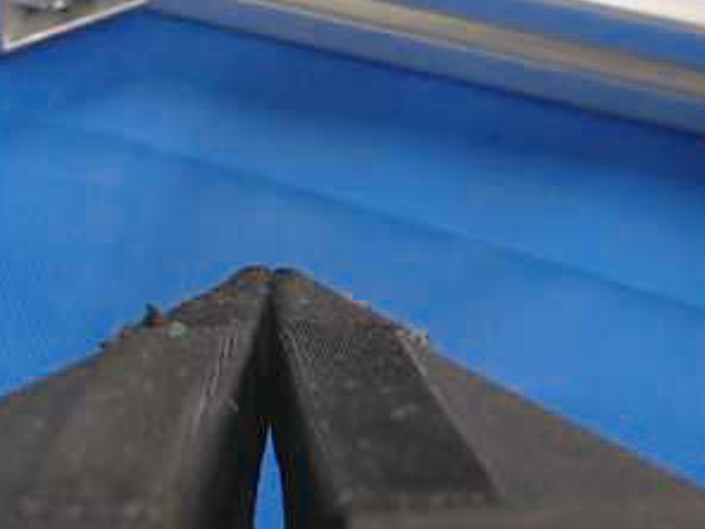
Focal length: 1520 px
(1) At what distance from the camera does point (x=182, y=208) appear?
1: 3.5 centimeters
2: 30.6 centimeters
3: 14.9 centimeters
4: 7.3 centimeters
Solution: 2
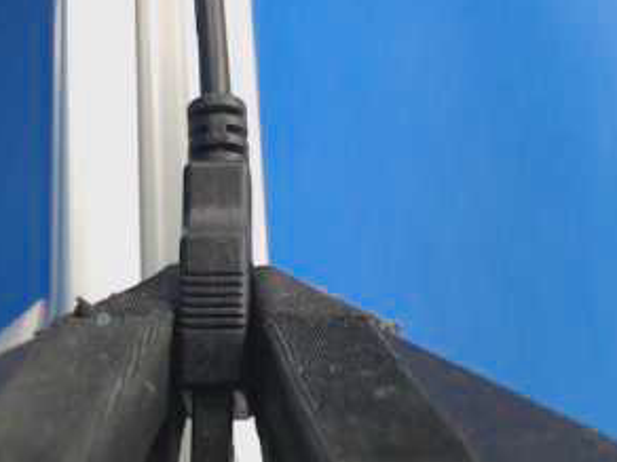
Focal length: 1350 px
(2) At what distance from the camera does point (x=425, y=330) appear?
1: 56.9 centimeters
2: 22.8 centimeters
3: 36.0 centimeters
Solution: 2
